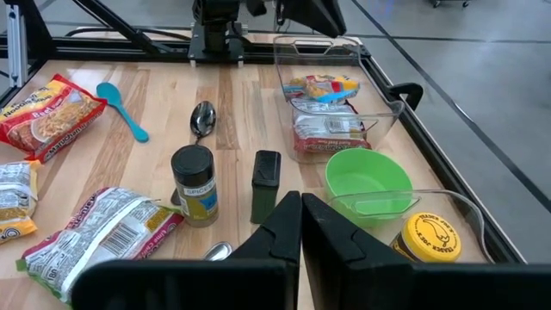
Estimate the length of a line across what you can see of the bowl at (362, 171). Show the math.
Physical span: about 11.7 cm
Edge pixels: (330, 158), (401, 213)
Apparent span = sqrt((401 - 330)^2 + (213 - 158)^2) = 90 px
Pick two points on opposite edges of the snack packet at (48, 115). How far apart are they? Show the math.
Physical span: about 9.7 cm
Edge pixels: (32, 94), (69, 142)
Apparent span = sqrt((69 - 32)^2 + (142 - 94)^2) = 61 px
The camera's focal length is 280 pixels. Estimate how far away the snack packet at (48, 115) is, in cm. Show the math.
Depth = focal length * physical span / apparent span = 280 * 9.7 / 61 = 44.5 cm
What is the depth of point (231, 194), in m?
0.398
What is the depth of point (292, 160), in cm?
45.7
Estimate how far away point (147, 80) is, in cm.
58.3
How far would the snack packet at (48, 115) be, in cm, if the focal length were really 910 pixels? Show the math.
Depth = focal length * physical span / apparent span = 910 * 9.7 / 61 = 144.7 cm
